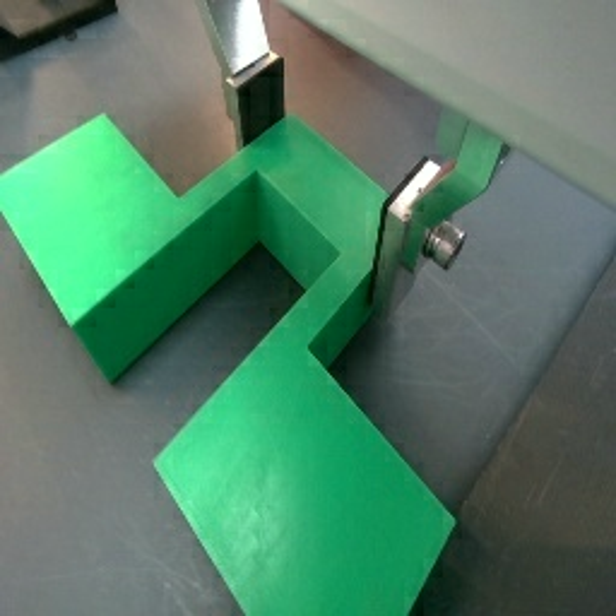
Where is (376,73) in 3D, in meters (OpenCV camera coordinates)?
(0.044, -0.102, 0.218)

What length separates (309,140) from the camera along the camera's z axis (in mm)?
148

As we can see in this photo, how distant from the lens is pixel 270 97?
0.487ft

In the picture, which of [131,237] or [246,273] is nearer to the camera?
[131,237]

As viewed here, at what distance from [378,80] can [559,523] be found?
0.185 m

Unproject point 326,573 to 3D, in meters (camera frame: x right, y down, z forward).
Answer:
(0.006, 0.045, 0.085)

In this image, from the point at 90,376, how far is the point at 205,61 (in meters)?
0.150

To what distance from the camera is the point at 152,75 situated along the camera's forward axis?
0.207 m

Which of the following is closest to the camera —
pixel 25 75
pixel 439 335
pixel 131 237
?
pixel 131 237

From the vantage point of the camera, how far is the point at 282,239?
0.148 m

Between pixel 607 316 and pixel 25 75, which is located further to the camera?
pixel 25 75

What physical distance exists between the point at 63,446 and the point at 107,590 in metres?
0.039

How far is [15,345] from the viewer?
0.449ft

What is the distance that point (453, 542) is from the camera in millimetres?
107

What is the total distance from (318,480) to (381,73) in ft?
0.618

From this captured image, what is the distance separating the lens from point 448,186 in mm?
94

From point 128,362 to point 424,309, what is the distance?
11.4cm

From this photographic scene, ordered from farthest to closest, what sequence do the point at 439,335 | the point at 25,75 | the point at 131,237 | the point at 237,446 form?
the point at 25,75 > the point at 439,335 > the point at 131,237 > the point at 237,446

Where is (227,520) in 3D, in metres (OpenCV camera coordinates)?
(-0.017, 0.038, 0.089)

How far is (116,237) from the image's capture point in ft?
0.407

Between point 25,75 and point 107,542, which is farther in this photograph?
point 25,75

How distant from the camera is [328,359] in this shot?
5.18 inches
